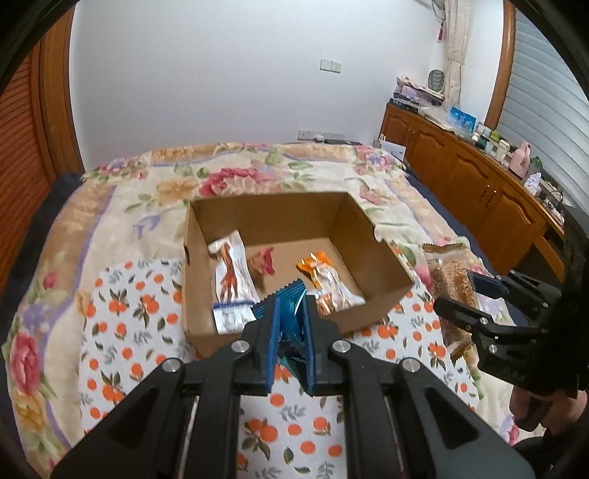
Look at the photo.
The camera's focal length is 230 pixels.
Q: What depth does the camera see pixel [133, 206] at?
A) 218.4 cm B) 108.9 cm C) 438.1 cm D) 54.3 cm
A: D
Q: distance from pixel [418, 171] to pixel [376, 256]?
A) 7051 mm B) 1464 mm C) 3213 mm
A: B
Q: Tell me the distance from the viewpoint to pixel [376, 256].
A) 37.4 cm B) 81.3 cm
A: A
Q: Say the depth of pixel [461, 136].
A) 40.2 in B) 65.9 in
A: A
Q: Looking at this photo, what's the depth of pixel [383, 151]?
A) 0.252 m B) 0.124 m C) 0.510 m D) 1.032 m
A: D
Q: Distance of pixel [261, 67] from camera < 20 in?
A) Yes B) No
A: B
